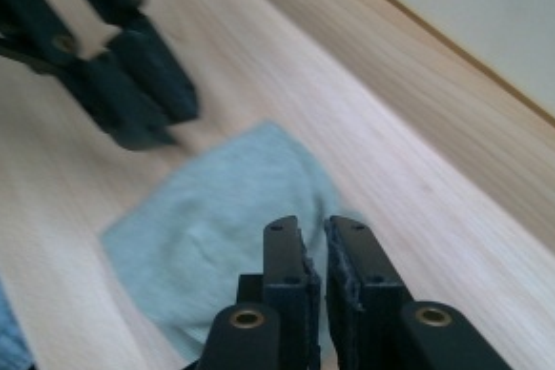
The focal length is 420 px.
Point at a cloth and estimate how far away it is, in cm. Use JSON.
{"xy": [184, 243], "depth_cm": 16.4}
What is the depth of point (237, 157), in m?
0.175
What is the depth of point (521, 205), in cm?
16.0
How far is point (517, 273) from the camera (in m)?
0.150
